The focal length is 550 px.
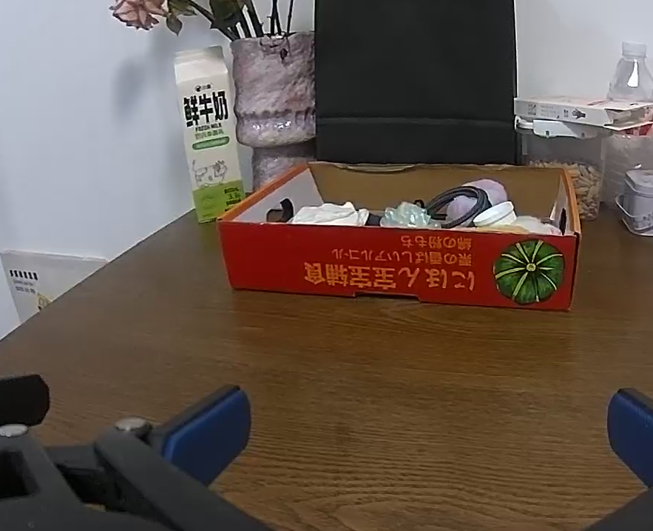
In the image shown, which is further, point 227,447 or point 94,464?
point 227,447

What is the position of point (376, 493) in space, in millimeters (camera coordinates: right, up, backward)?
(24, -125, -284)

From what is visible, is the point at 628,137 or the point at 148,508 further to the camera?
the point at 628,137

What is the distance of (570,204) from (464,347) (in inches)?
7.46

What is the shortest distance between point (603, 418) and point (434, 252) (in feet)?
0.652

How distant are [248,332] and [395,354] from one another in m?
0.131

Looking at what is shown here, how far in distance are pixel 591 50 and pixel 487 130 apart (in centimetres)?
20.2

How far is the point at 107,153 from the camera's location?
1.002 metres

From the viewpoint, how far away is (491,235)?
42.6cm

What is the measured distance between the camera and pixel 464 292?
45.8 centimetres

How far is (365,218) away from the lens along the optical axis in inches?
21.33

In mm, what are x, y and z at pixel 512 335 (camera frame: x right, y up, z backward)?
(145, -55, -413)

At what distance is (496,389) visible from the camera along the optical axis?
0.354m

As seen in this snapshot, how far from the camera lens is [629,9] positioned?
0.584 meters

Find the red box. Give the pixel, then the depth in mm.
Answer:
[399,264], 467 mm

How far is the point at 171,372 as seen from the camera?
42.0cm

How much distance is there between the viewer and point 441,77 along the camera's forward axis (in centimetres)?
61.4

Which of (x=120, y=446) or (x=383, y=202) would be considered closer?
(x=120, y=446)
